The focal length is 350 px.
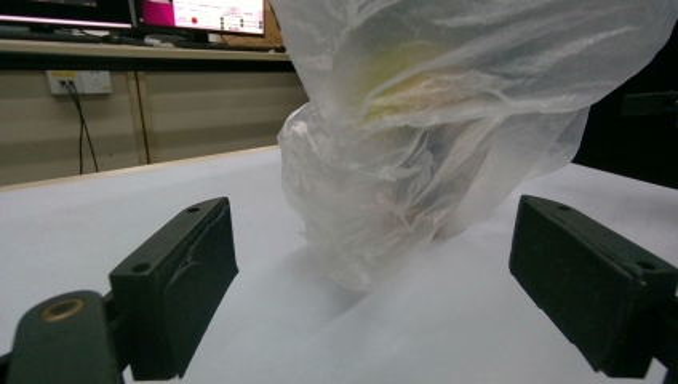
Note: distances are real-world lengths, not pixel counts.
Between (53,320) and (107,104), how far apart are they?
59.16 inches

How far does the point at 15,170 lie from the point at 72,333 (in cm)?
144.1

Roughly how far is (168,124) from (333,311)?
147.6 cm

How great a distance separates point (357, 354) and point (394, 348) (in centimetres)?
2.3

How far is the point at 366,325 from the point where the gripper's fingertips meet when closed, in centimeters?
13.9

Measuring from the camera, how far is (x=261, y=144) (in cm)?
179.9

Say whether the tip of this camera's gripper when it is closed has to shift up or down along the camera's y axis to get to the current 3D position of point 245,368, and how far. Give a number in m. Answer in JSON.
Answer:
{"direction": "down", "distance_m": 0.091}

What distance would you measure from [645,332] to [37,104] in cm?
148.8

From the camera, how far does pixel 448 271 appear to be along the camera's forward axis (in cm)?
28.5

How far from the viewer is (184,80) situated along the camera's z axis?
1456 millimetres

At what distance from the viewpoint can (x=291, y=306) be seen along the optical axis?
0.783 feet

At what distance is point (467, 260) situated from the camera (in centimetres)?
30.1

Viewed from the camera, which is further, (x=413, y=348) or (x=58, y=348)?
(x=413, y=348)

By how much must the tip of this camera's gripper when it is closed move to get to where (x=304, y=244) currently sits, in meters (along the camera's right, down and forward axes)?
(-0.040, 0.038, 0.193)

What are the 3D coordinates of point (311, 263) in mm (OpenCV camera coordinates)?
(-23, 57, 282)

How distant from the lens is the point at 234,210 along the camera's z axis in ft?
1.158

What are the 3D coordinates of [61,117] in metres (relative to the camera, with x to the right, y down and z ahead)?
(-0.934, -0.251, 1.157)

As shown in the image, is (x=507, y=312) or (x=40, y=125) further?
(x=40, y=125)

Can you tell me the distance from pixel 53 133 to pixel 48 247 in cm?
115.8

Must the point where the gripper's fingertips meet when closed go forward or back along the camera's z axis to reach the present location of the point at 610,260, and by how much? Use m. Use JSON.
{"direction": "back", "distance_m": 0.041}

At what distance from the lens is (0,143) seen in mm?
1057

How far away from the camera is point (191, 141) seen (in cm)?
155.4

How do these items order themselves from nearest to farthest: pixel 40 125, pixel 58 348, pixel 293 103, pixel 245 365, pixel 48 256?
pixel 58 348
pixel 245 365
pixel 48 256
pixel 40 125
pixel 293 103

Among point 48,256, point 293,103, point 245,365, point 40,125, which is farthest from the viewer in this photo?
point 293,103

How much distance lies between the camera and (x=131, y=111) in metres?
1.345

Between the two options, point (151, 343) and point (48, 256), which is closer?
point (151, 343)

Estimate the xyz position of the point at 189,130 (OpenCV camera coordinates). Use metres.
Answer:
(-0.664, -0.275, 1.534)
